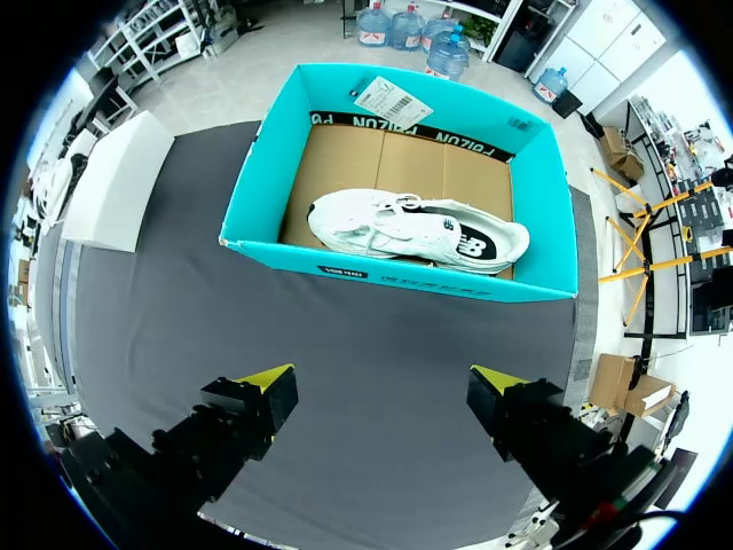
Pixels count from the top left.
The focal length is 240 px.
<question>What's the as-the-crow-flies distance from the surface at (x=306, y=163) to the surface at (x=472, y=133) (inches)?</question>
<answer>11.6 in.</answer>
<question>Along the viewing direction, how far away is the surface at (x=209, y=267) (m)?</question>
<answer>0.335 m.</answer>
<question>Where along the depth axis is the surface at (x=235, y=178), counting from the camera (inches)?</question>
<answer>14.0 in.</answer>
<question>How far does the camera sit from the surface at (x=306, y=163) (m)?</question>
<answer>0.362 m.</answer>
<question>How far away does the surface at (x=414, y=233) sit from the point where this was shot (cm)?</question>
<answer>27.1 cm.</answer>
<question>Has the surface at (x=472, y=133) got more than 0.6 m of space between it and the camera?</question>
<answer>Nope.</answer>
